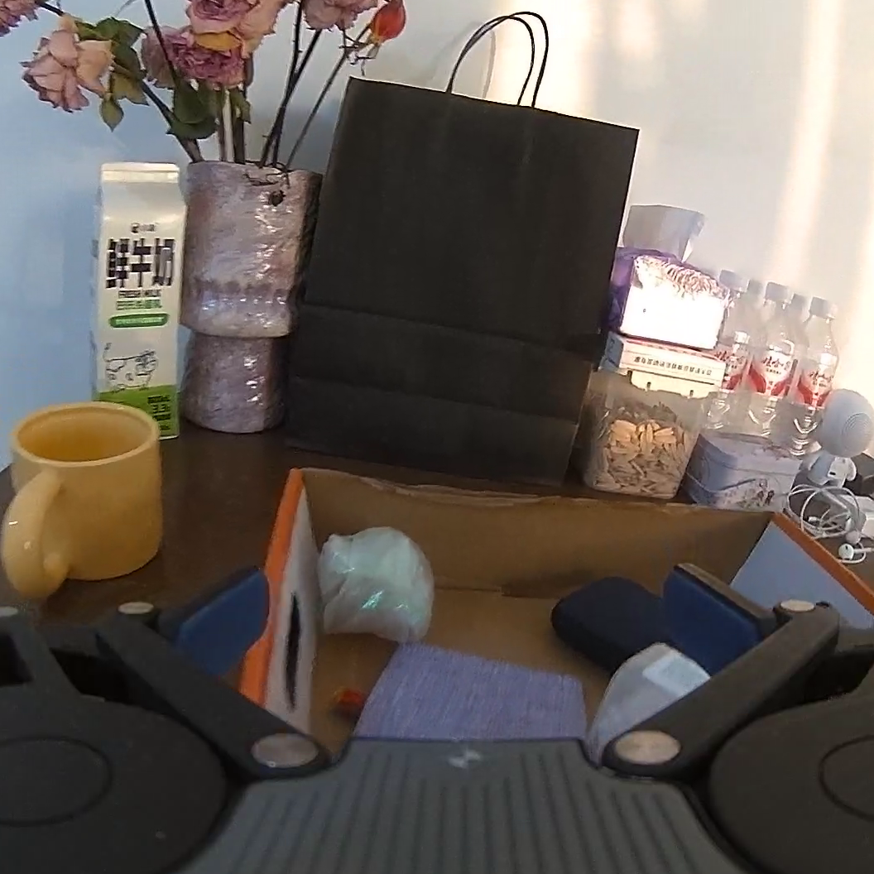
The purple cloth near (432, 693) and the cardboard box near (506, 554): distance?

12.0 cm

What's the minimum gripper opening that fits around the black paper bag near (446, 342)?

25.4 cm

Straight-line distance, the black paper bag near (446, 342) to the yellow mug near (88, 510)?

32.3 cm

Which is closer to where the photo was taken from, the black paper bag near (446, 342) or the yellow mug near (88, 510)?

The yellow mug

